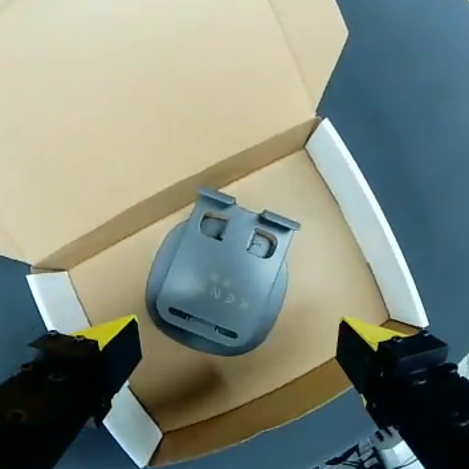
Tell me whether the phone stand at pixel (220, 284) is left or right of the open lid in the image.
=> Right.
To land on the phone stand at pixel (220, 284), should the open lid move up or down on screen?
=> Down.
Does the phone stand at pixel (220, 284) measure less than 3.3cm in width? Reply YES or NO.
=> NO.
